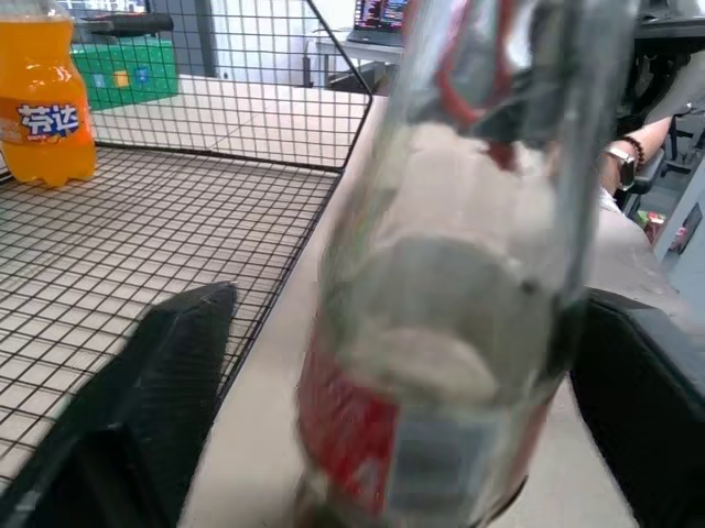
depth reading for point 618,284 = 27.1 centimetres.
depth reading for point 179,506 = 6.8 centimetres.
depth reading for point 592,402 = 7.9 centimetres.
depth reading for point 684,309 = 25.3 centimetres.
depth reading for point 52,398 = 17.9 centimetres.
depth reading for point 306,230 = 30.9 centimetres.
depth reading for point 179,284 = 25.0 centimetres.
